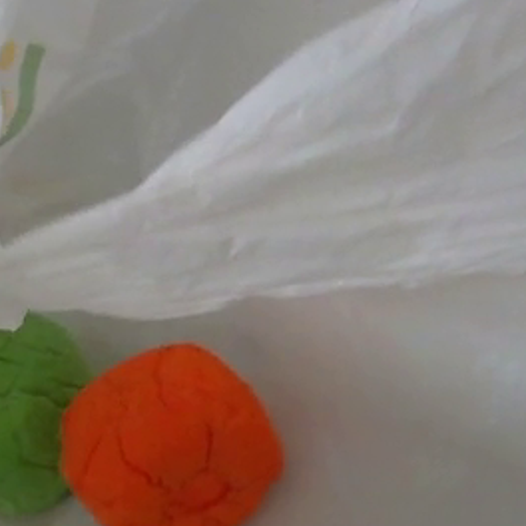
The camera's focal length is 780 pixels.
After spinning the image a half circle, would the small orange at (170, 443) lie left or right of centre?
right
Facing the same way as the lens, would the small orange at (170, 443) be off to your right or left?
left
